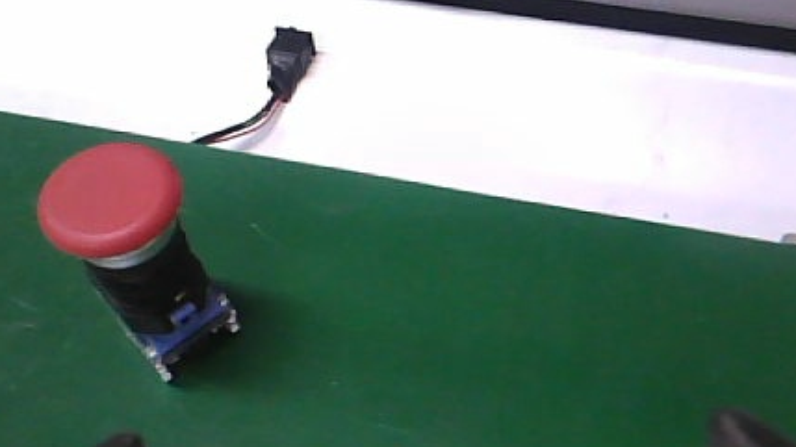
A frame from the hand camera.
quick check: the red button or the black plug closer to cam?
The red button
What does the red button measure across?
Roughly 0.033 metres
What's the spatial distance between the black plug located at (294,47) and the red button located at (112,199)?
Roughly 0.256 metres
